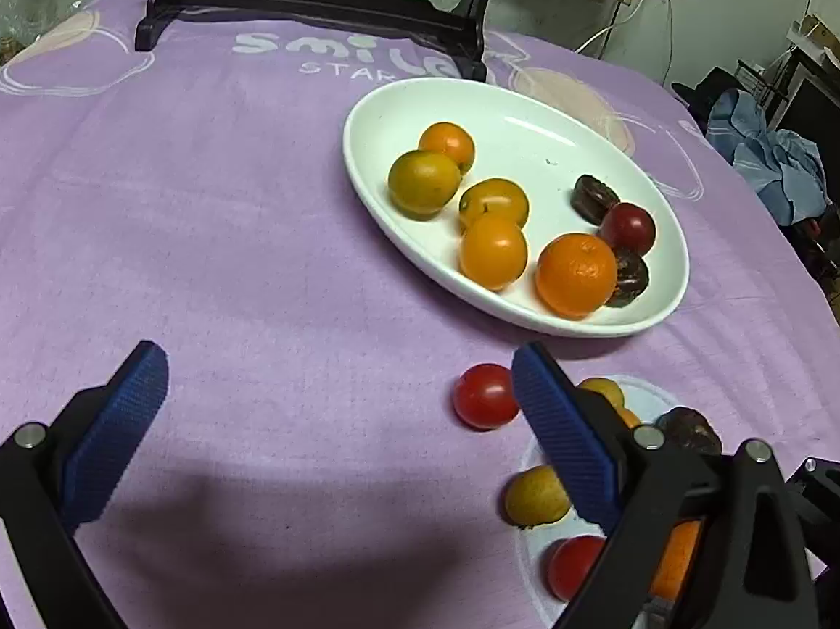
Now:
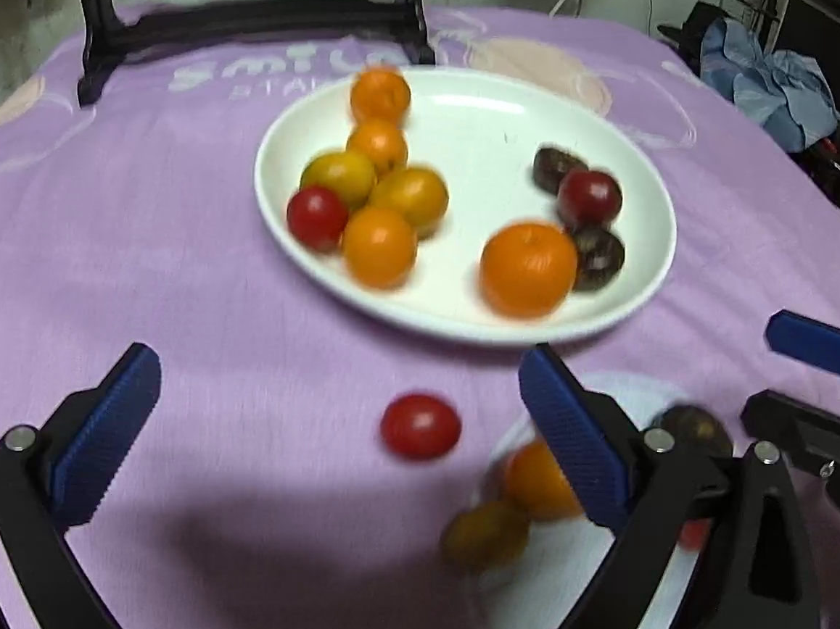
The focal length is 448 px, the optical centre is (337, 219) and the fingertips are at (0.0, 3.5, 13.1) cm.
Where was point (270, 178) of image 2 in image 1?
[356, 155]
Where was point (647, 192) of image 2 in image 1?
[667, 233]
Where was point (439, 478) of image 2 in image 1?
[498, 444]
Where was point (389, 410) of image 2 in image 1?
[466, 378]
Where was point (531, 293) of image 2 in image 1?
[580, 295]
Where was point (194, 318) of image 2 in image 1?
[273, 273]
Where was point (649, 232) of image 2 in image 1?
[667, 266]
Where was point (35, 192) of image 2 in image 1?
[93, 123]
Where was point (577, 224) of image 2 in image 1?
[613, 247]
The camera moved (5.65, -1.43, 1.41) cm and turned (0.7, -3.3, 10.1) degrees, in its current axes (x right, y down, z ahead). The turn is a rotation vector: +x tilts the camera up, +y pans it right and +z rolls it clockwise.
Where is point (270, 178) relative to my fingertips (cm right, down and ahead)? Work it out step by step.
In image 1: (356, 155)
Lens distortion: small
With the camera's turn undone = (356, 155) rotated by (-0.7, 3.3, -10.1) degrees = (371, 156)
Shift in x = 371 − 270 = 101 px
Pixels from centre = 371 − 337 = 34 px
Depth = (focal length × move right − pixels from centre × move ahead) ÷ shift = (448 × 5.65 − 34 × 1.41) ÷ 101 = (2531.2 − 47.94) ÷ 101 = 2483.26 ÷ 101 = 24.6 cm
Right of the camera = (x − centre x) × depth ÷ focal length = (270 − 337) × 24.6 ÷ 448 = -3.7 cm
Down from the camera = (y − centre y) × depth ÷ focal length = (178 − 219) × 24.6 ÷ 448 = -2.3 cm
Offset = (right, down, depth) − fingertips = (-3.7, -2.3, 24.6) − (0.0, 3.5, 13.1) = (-3.7, -5.8, 11.5) cm
Would closing now pinch that exact spot? no
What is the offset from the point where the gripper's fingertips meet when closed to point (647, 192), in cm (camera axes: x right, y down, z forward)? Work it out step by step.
In image 1: (667, 233)
Lens distortion: too large to triangulate
Depth ≈ 23.6 cm
Right of the camera ≈ 19.8 cm
Down from the camera ≈ -1.7 cm
Offset = (right, down, depth) − fingertips = (19.8, -1.7, 23.6) − (0.0, 3.5, 13.1) = (19.8, -5.2, 10.5) cm
Would closing now pinch that exact spot? no
